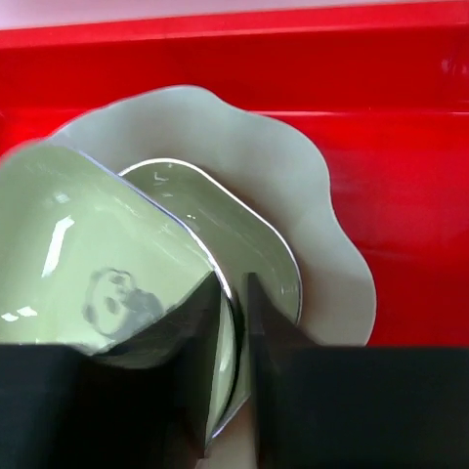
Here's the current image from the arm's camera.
If air were blown at the scalloped pale green dish @ (318, 195) from the photo's middle outward, which way would the scalloped pale green dish @ (318, 195) be pushed, right or left?
(1) left (2) right
2
After a left-right mirror of this image, would the part of the red plastic bin @ (435, 147) sit in the left or right half?
(1) right (2) left
2
